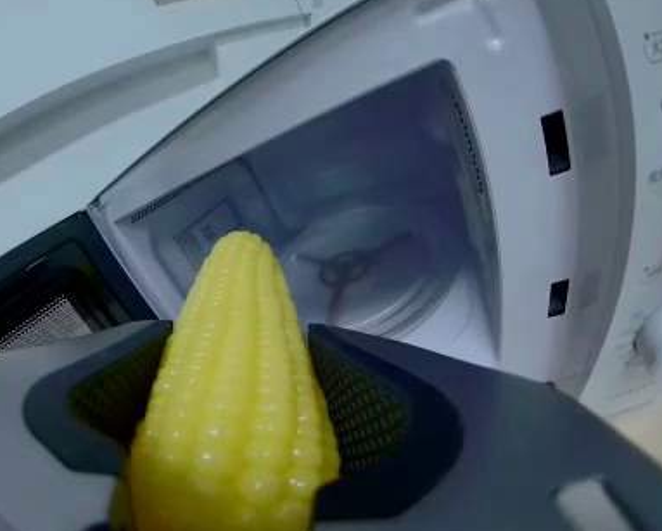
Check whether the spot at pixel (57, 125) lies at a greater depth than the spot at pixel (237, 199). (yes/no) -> Yes
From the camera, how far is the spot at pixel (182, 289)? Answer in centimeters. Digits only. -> 27.2
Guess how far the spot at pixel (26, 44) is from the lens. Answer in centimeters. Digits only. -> 26.3
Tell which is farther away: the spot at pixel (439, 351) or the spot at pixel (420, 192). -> spot at pixel (420, 192)
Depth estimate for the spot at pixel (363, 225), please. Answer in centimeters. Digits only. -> 38.3
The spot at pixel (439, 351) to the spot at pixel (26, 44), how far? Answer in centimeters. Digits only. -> 129.1
